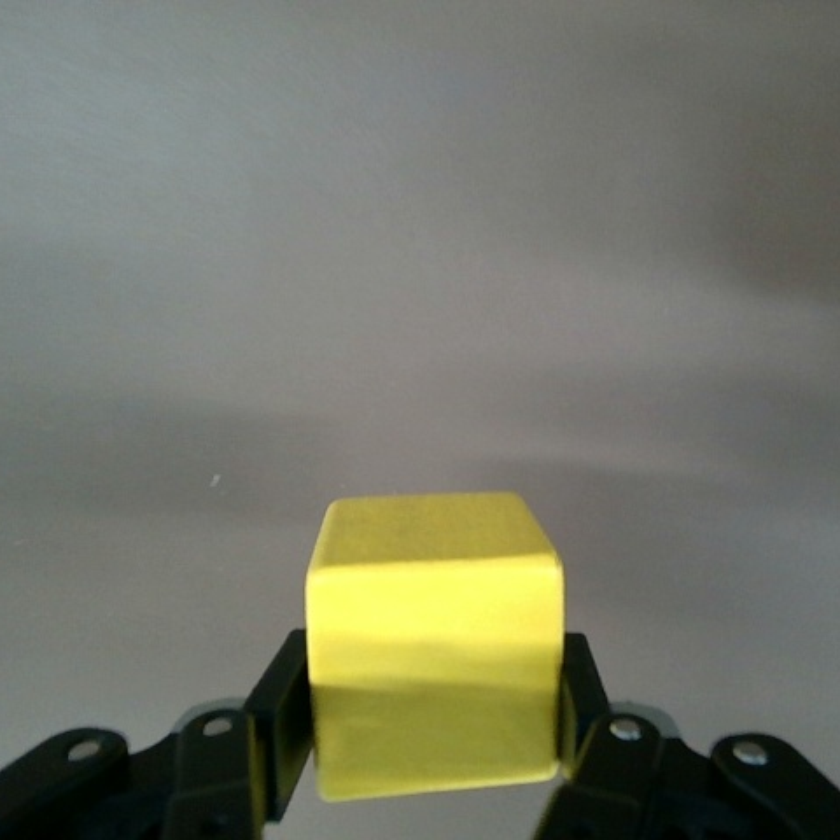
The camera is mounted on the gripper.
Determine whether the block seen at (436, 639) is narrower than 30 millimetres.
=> Nope.
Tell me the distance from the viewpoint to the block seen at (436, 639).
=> 133 millimetres.
